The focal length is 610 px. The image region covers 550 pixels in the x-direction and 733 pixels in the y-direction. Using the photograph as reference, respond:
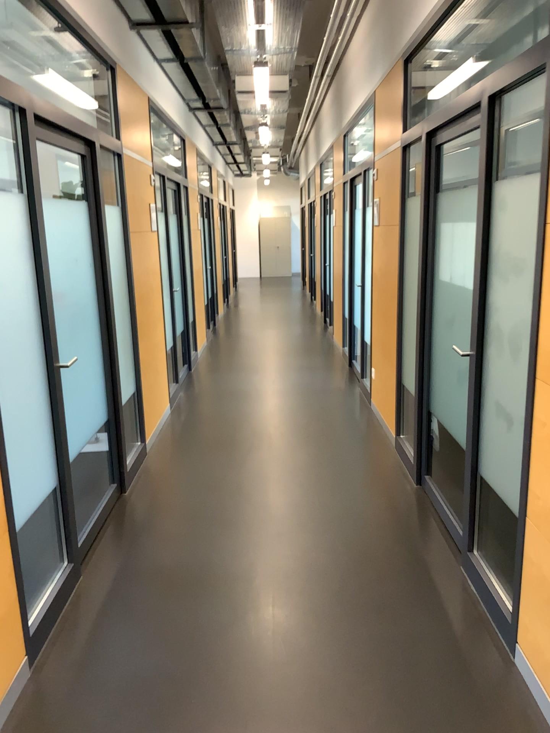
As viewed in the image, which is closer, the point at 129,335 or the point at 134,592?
the point at 134,592

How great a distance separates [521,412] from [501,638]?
878 mm

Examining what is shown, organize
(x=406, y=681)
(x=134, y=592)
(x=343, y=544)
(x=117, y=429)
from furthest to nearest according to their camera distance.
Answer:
(x=117, y=429) > (x=343, y=544) > (x=134, y=592) > (x=406, y=681)

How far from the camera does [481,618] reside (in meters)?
2.48

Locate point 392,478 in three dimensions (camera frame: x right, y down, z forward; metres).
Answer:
(0.75, 0.76, 3.87)

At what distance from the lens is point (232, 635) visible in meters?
2.43

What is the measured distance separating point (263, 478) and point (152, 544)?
3.25 feet

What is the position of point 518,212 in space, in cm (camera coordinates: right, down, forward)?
(89, -53, 222)

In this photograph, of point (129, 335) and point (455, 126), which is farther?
point (129, 335)

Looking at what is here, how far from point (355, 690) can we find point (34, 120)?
254cm

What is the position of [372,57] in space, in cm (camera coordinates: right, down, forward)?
(75, -229, 466)

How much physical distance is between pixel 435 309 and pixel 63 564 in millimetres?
2248

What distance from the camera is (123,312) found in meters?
3.88

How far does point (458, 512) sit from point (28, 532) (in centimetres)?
196

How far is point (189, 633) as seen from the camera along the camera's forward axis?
8.04ft

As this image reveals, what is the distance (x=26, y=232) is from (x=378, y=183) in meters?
2.94

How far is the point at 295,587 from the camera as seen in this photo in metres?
2.74

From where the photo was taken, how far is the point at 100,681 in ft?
7.23

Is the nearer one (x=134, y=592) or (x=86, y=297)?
(x=134, y=592)

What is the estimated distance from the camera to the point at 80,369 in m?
3.08

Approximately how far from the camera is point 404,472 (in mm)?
3932

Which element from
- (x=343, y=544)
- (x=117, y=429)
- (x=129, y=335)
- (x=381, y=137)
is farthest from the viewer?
(x=381, y=137)

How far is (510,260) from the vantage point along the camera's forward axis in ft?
7.45
